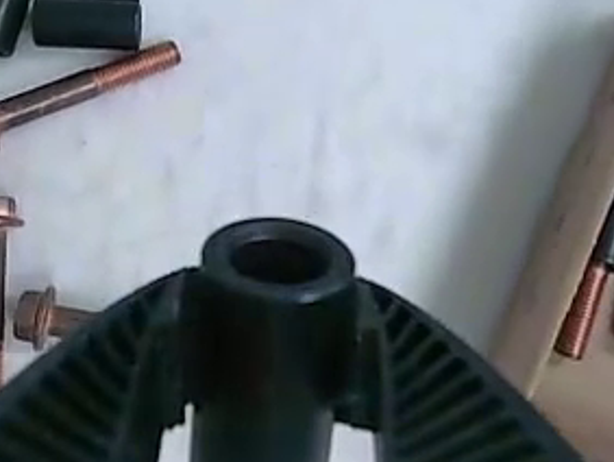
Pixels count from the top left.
Measured from the camera, the closer of the surface at (271, 299) and the surface at (582, 336) is the surface at (271, 299).
The distance between the lens and the surface at (305, 42) is 0.327 metres.
From the lens, the surface at (599, 325) is about 0.323 metres away.
The Euclidean distance from the surface at (305, 42) to the surface at (48, 110) measures 0.087 metres.
Relative to the camera, the surface at (94, 70) sits at a depth of 0.311 metres.
The camera depth at the surface at (125, 29) is 0.307 metres.
From where the picture was taken, the surface at (48, 110) is about 0.310 metres away.
